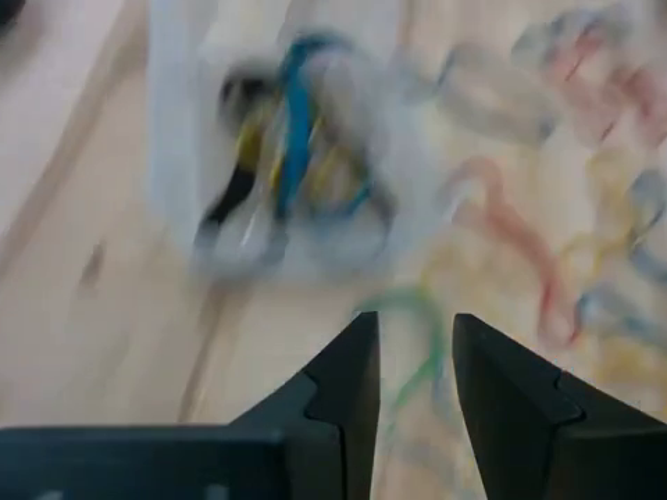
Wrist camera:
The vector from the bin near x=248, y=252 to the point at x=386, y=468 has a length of 14.0 cm.
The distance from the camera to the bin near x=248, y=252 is 26.2 cm.
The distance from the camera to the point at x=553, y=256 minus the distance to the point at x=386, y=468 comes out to 6.8 cm.
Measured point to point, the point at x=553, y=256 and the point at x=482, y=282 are 6.1 cm apart.
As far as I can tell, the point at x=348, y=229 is 27.8 cm from the camera.
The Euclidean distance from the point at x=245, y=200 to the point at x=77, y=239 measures 9.1 cm.
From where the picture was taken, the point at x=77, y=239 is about 25.6 cm away.
